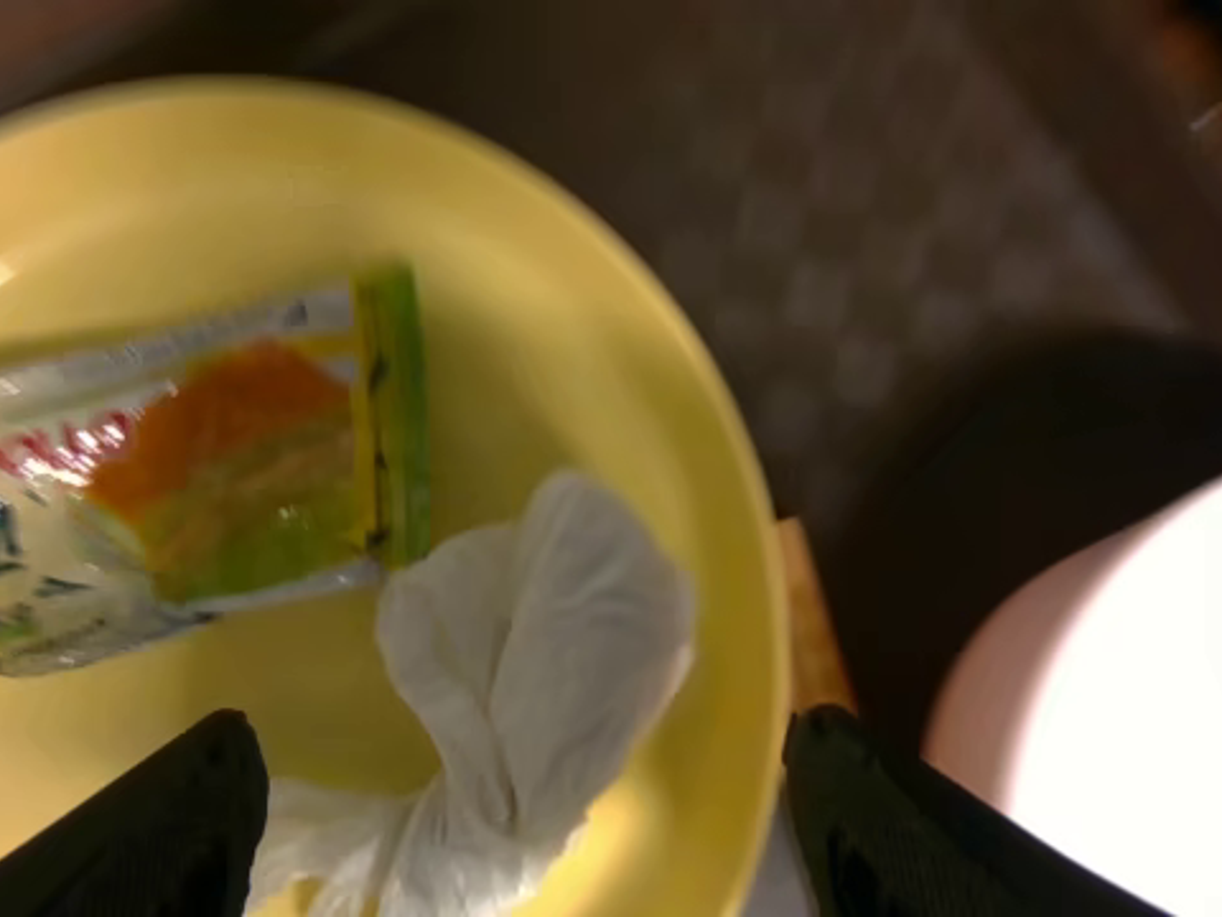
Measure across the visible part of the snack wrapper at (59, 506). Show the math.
True size ≈ 5.2 cm
Opposite edges: (27, 364), (94, 657)
Apparent size = √((94 − 27)² + (657 − 364)²) = 301 px
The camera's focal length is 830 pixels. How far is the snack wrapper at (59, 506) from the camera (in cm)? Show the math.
Distance = focal length × true size ÷ apparent size = 830 × 5.2 ÷ 301 = 14.3 cm
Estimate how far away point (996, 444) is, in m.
0.153
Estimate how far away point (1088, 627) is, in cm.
10.7
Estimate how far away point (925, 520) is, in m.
0.151
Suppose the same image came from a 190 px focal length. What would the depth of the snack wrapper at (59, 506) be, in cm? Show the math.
Distance = focal length × true size ÷ apparent size = 190 × 5.2 ÷ 301 = 3.3 cm
